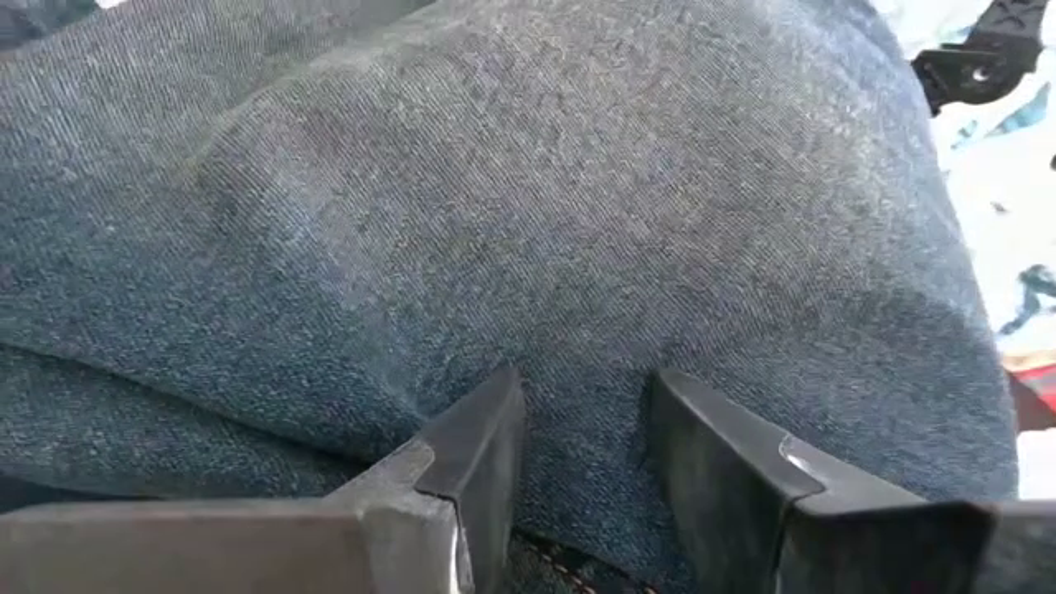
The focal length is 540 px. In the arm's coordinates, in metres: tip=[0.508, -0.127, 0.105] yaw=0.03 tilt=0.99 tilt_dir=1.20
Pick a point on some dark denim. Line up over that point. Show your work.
Dark denim: at (578, 363)
Going straight down, the gripper lands at: (582, 395)
Error right in the picture ≈ -0.003 m
Error up in the picture ≈ 0.004 m
Picture right, in the arm's axes = (cos(yaw), sin(yaw)) = (cos(0.03), sin(0.03)) = (1.000, 0.030)
Picture up, in the arm's axes = (-sin(yaw), cos(yaw)) = (-0.030, 1.000)
Move = error right · picture right + error up · picture up = -0.003 · (1.000, 0.030) + 0.004 · (-0.030, 1.000) = (-0.003, 0.004) m
New position = tip + move = (0.508, -0.127) + (-0.003, 0.004) = (0.505, -0.123) m
Length of the move = √((-0.003)² + 0.004²) = 0.005 m
Lined up before the move (within 0.02 m)? 0.005 < 0.02, so yes
